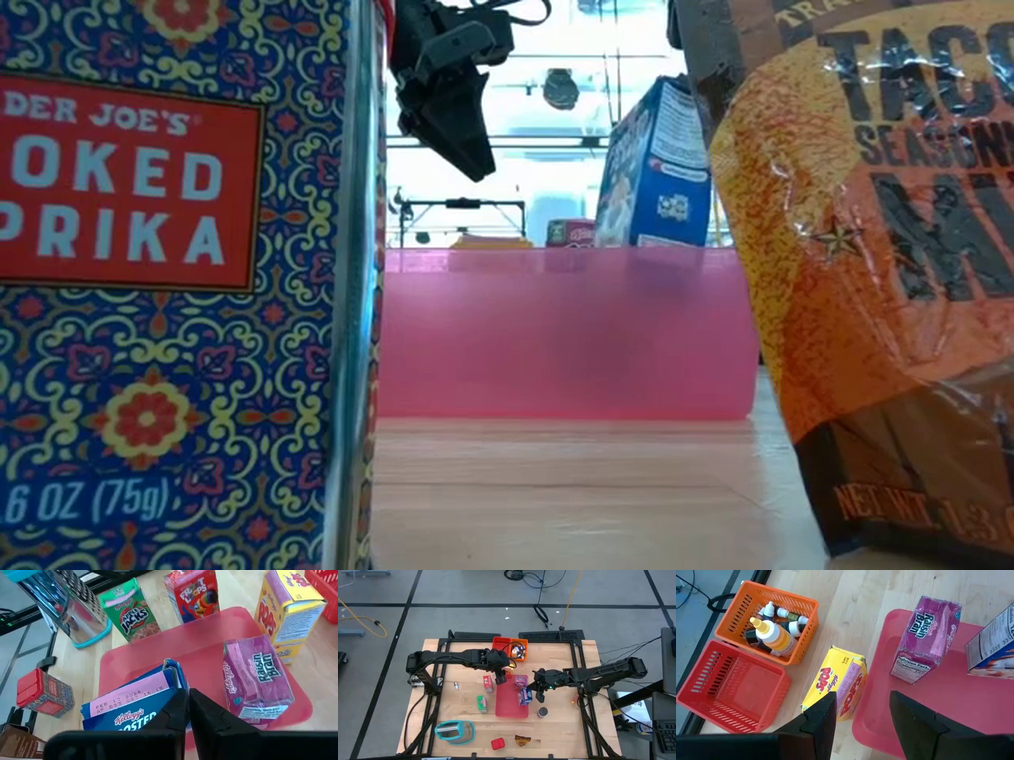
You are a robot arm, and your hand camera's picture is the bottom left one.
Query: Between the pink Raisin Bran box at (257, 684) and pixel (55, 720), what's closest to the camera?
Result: The pink Raisin Bran box at (257, 684)
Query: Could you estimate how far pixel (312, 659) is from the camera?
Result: 258 mm
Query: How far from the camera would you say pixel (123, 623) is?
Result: 317 mm
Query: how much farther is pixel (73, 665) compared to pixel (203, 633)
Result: 114 mm
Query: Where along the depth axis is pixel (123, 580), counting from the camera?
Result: 534 mm
